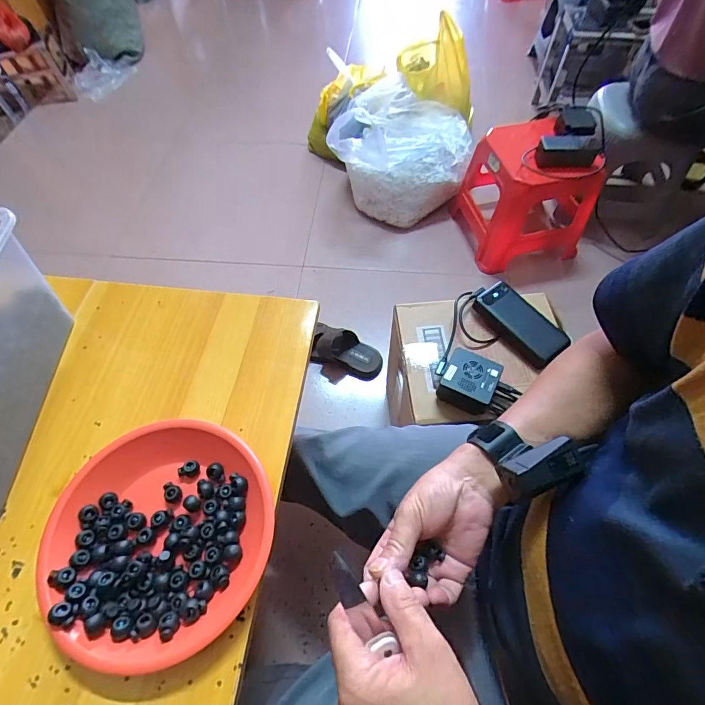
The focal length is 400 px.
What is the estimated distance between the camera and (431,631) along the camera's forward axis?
0.878 ft

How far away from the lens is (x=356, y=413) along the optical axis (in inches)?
37.47

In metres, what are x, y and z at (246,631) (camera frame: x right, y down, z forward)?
(-0.088, 0.233, 0.337)

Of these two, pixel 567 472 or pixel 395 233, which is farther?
pixel 395 233

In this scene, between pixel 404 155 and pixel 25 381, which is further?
pixel 404 155

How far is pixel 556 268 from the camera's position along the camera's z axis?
1124 millimetres

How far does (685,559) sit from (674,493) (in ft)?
0.122

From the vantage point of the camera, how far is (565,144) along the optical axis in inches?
33.52

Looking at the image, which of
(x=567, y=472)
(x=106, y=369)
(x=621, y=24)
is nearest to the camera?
(x=567, y=472)

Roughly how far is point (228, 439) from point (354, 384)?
1.917ft

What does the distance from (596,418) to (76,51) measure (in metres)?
1.994

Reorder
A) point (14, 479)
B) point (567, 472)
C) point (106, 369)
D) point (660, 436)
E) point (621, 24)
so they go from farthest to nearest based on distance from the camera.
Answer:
point (621, 24) → point (106, 369) → point (14, 479) → point (567, 472) → point (660, 436)

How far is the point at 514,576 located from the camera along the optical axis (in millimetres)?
383

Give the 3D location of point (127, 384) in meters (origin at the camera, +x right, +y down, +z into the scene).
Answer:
(-0.255, 0.036, 0.456)

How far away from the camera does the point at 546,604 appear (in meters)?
0.313

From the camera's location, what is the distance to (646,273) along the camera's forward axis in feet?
1.073

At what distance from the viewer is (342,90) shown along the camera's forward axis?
1.192 m

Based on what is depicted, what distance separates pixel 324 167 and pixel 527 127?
0.600m

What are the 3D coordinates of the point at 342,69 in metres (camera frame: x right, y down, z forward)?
(-0.031, -0.839, 1.196)

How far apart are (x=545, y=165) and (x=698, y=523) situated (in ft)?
2.745

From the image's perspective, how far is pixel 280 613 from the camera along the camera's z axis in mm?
759

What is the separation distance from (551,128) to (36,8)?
1.844 meters

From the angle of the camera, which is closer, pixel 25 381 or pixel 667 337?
pixel 667 337
